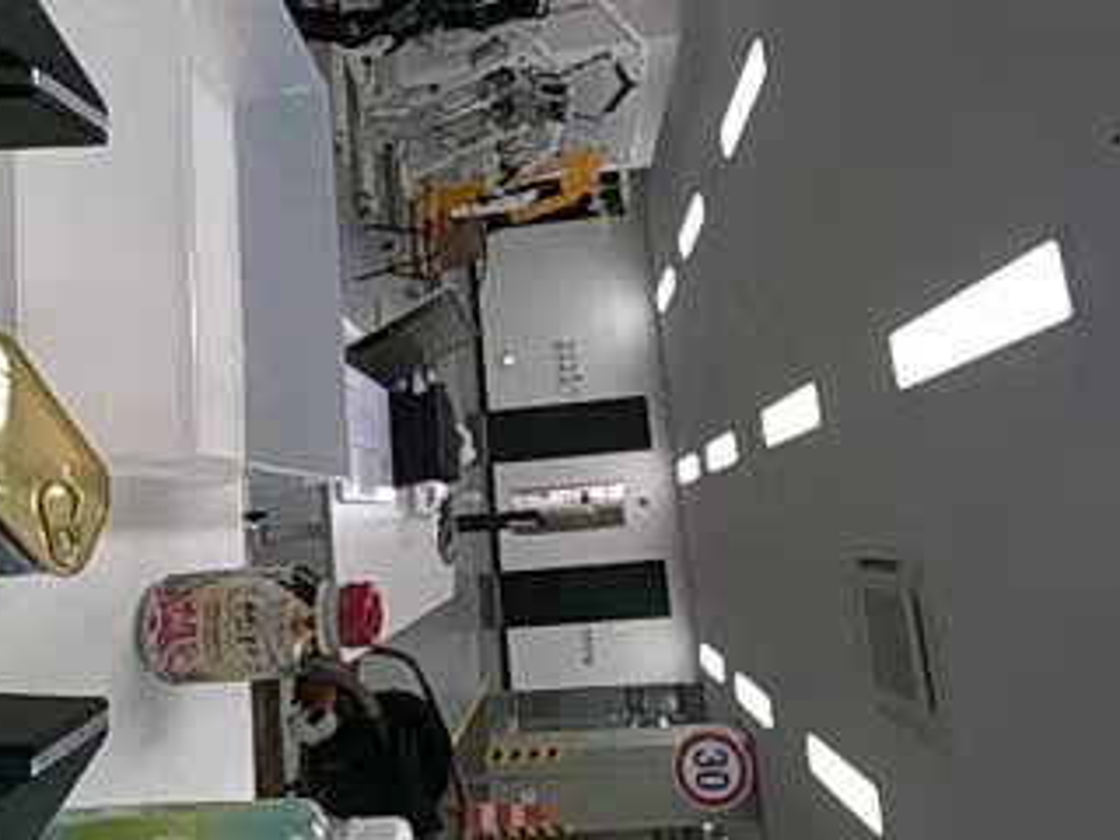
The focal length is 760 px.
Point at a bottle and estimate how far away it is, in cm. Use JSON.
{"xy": [232, 624], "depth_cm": 42.3}
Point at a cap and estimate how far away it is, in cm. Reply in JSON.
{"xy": [362, 603], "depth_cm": 44.3}
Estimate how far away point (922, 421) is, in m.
3.38
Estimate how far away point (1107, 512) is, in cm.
233.0
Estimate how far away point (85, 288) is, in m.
0.35
